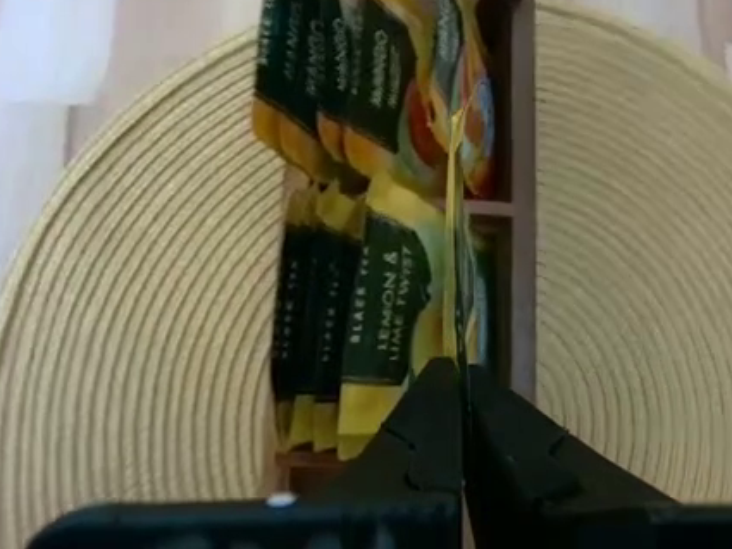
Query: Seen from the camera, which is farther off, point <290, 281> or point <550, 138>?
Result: point <550, 138>
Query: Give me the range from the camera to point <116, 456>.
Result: 20.3 cm
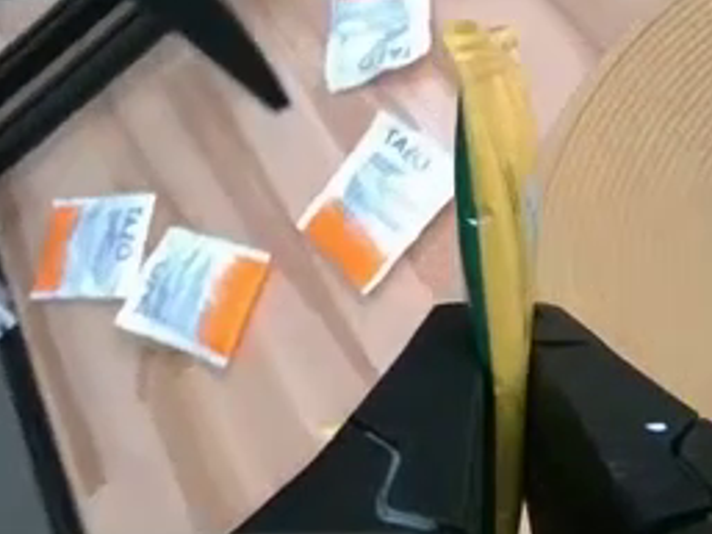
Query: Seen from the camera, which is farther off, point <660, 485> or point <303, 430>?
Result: point <303, 430>
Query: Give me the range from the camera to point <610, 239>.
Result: 41.3 cm
